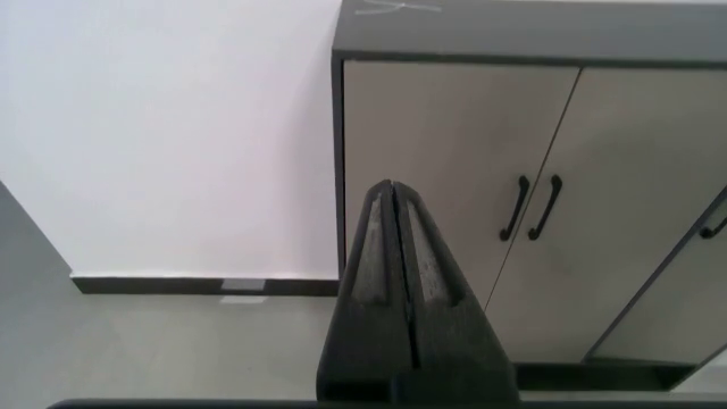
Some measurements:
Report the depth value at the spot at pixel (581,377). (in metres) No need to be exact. 0.53 m
